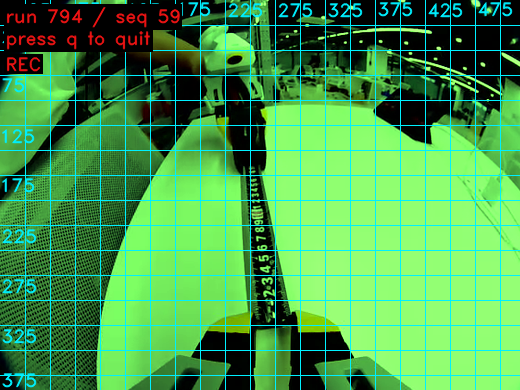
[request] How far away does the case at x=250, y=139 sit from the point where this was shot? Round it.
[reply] Somewhere near 24 cm.
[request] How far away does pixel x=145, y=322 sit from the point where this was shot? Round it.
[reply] Roughly 12 cm.
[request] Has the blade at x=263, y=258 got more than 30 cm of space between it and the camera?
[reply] no
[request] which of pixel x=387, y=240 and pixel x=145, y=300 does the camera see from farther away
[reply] Pixel x=387, y=240 is farther.
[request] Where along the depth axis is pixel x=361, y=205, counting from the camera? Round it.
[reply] 20 cm.
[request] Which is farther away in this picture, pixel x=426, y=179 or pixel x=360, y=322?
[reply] Farther: pixel x=426, y=179
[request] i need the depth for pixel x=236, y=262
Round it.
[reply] Maybe 16 cm.
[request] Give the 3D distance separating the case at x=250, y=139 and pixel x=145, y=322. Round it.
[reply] 23 cm
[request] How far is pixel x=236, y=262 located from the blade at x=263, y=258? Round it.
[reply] Looks like 3 cm.
